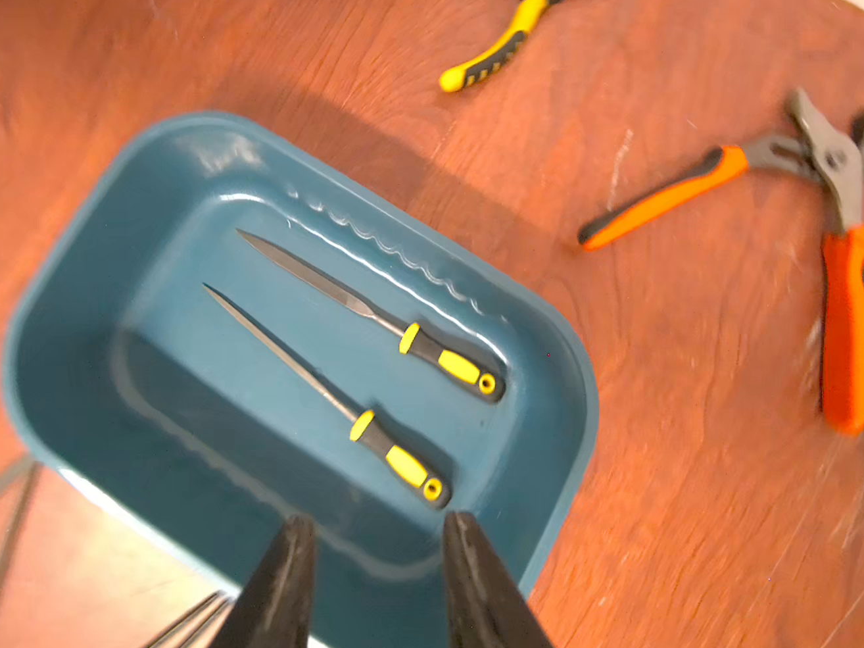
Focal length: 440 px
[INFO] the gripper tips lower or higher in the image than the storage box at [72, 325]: lower
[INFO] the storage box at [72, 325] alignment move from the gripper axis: left: 0.157 m, down: 0.024 m
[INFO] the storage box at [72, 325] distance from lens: 0.219 m
